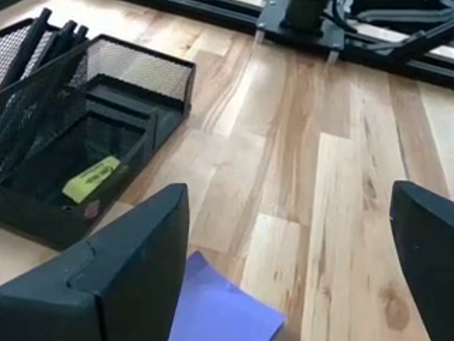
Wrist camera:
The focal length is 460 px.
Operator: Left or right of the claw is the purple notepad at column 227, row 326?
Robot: left
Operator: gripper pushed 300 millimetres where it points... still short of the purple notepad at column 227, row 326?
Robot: no
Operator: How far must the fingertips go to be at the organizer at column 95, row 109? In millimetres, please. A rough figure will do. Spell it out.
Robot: two hundred ninety-four millimetres
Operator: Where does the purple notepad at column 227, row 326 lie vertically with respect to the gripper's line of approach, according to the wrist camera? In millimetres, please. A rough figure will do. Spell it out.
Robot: one hundred fifty-eight millimetres down
